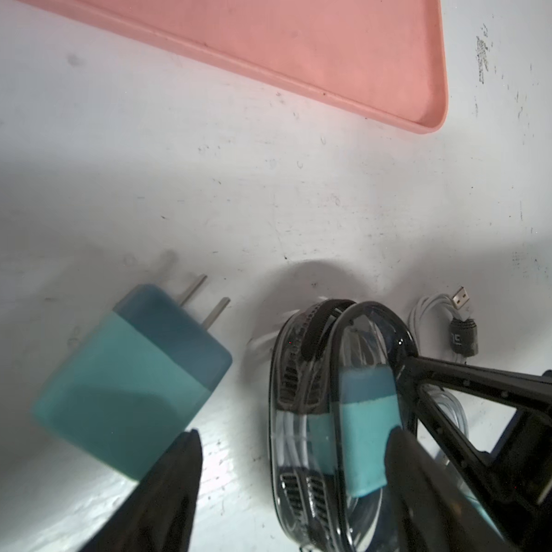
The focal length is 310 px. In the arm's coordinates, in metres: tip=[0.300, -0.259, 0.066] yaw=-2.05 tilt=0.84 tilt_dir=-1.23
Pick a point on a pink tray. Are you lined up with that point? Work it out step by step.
Pink tray: at (357, 54)
Going straight down, the gripper lands at: (221, 404)
Offset right in the picture ≈ 0.082 m
Offset up in the picture ≈ 0.189 m
Picture right, in the arm's axes = (cos(yaw), sin(yaw)) = (cos(-2.05), sin(-2.05)) = (-0.461, -0.887)
Picture up, in the arm's axes = (-sin(yaw), cos(yaw)) = (0.887, -0.461)
Move = offset right × picture right + offset up × picture up = 0.082 × (-0.461, -0.887) + 0.189 × (0.887, -0.461) = (0.130, -0.160) m
Goal = tip + move = (0.300, -0.259) + (0.130, -0.160) = (0.430, -0.419) m
Length of the move = √(0.130² + (-0.160)²) = 0.206 m
Lined up (within 0.02 m)? 0.206 ≥ 0.02, so no
